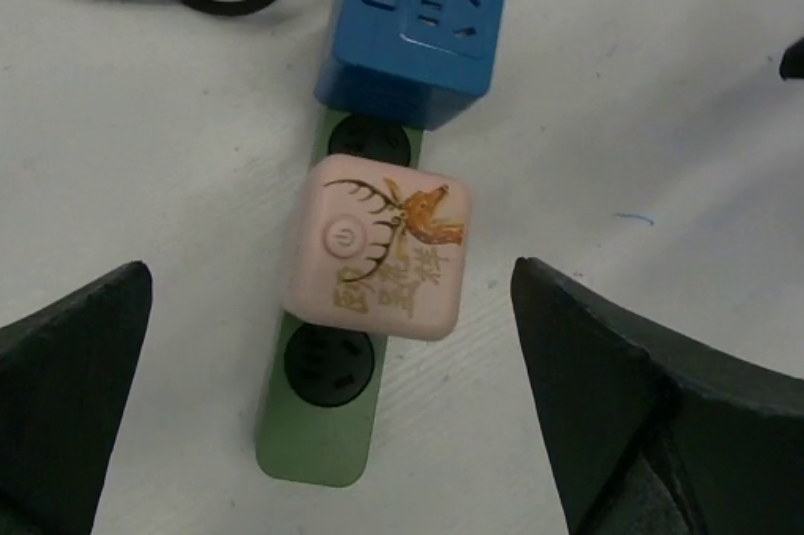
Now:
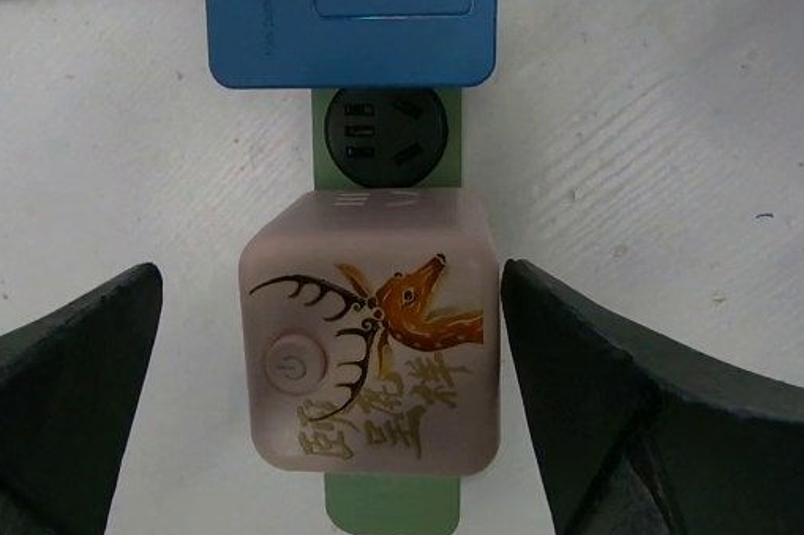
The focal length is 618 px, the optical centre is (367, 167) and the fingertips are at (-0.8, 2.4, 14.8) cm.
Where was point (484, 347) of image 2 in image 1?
[460, 248]
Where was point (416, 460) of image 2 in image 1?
[407, 319]
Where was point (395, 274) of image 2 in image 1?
[417, 191]
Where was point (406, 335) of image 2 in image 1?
[417, 231]
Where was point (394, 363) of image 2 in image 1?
[406, 249]
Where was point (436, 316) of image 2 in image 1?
[437, 222]
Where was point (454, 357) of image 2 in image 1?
[442, 251]
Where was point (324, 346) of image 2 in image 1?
[365, 229]
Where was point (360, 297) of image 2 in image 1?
[394, 202]
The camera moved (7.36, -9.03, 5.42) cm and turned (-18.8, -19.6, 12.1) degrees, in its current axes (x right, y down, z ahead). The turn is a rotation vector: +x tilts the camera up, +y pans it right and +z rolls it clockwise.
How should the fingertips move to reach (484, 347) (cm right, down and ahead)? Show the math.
Match in image 1: (460, 248)
Lens distortion: small
Without the rotation = (460, 248) rotated by (18.8, 19.6, -12.1) degrees = (697, -10)
Disparity in y = -10 - 347 = -357 px
Pixels from centre = -10 - 167 = -177 px
Depth = (focal length · move down - pixels from centre · move ahead) / disparity = (618 · (-9.03) - (-177) · 5.42) / (-357) = (-5580.54 - (-959.34)) / (-357) = -4621.2 / (-357) = 12.9 cm
Right of the camera = (x - centre x) · depth / focal length = (484 - 367) · 12.9 / 618 = 2.4 cm
Down from the camera = (y - centre y) · depth / focal length = (347 - 167) · 12.9 / 618 = 3.8 cm
From the fingertips = (right, down, depth) - fingertips = (2.4, 3.8, 12.9) - (-0.8, 2.4, 14.8) = (3.2, 1.4, -1.9) cm
Between the fingers? maybe
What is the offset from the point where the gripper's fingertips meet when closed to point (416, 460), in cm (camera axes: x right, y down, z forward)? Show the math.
Match in image 1: (407, 319)
Lens distortion: small
Without the rotation = (407, 319) rotated by (18.8, 19.6, -12.1) degrees = (642, 81)
Disparity in y = 81 - 460 = -379 px
Pixels from centre = 81 - 167 = -86 px
Depth = (focal length · move down - pixels from centre · move ahead) / disparity = (618 · (-9.03) - (-86) · 5.42) / (-379) = (-5580.54 - (-466.12)) / (-379) = -5114.42 / (-379) = 13.5 cm
Right of the camera = (x - centre x) · depth / focal length = (416 - 367) · 13.5 / 618 = 1.1 cm
Down from the camera = (y - centre y) · depth / focal length = (460 - 167) · 13.5 / 618 = 6.4 cm
From the fingertips = (right, down, depth) - fingertips = (1.1, 6.4, 13.5) - (-0.8, 2.4, 14.8) = (1.9, 4.0, -1.3) cm
Between the fingers? maybe
